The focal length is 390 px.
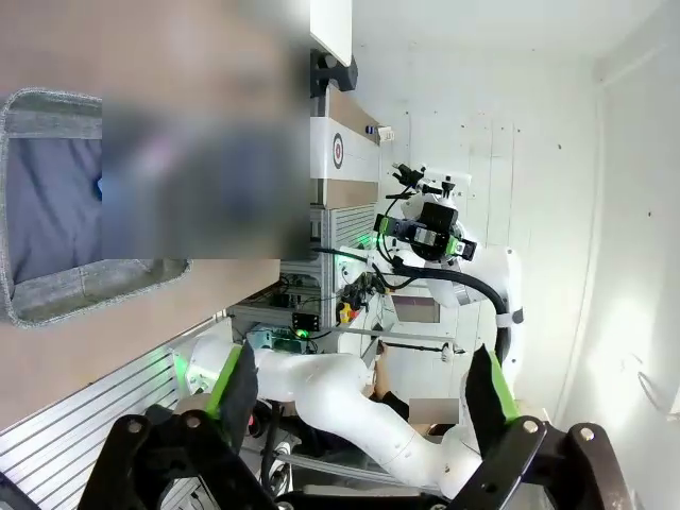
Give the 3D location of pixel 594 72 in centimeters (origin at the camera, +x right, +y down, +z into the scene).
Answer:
(212.3, -159.0, 250.6)

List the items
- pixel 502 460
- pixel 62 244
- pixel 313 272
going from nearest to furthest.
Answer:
pixel 502 460, pixel 62 244, pixel 313 272

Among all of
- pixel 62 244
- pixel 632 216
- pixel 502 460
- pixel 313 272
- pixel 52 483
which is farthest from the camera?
pixel 632 216

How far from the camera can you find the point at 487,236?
3.167m

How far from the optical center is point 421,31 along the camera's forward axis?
273.9cm

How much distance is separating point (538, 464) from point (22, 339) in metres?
0.474

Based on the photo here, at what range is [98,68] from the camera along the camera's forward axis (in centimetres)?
37.8

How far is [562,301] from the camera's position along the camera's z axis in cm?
302.5

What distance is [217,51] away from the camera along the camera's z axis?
0.611m

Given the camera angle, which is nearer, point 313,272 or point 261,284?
point 261,284

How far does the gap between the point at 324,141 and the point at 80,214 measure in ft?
4.608

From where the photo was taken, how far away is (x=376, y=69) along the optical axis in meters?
3.213

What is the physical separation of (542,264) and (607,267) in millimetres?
604

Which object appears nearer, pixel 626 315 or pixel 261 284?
pixel 261 284

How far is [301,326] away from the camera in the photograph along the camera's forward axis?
2.022 meters

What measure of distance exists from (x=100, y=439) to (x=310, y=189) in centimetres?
140.8

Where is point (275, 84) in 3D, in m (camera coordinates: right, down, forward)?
(-0.162, -0.418, 0.844)

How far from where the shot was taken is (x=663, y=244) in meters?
1.749

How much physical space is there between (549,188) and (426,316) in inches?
59.76

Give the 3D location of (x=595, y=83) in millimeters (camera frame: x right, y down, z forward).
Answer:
(2127, -1497, 2528)

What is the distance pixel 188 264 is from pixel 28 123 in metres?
0.285

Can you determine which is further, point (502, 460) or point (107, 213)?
point (107, 213)

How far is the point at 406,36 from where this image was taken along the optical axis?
2.866 m
